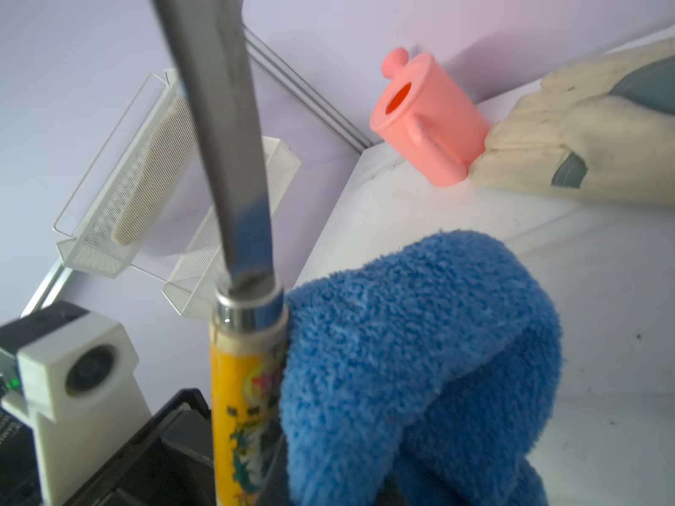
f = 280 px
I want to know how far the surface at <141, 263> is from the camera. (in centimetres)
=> 54.9
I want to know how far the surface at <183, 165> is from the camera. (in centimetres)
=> 47.5
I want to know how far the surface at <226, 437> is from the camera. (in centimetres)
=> 7.9
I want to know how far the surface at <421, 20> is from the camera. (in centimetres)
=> 37.3
